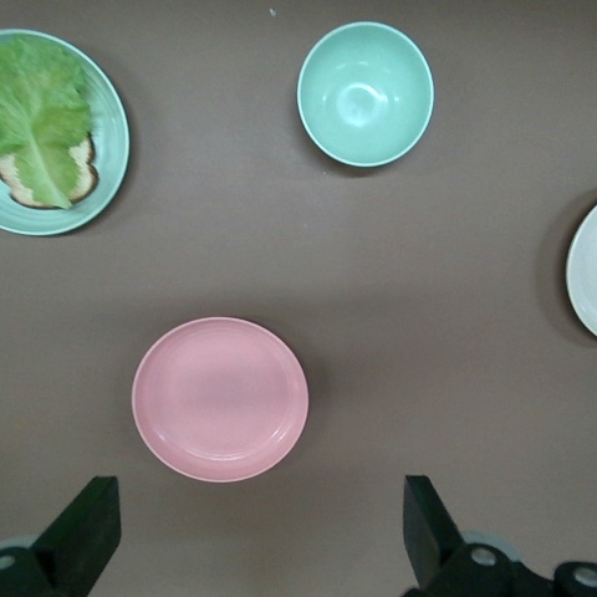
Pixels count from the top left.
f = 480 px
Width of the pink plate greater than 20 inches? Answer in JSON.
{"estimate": false}
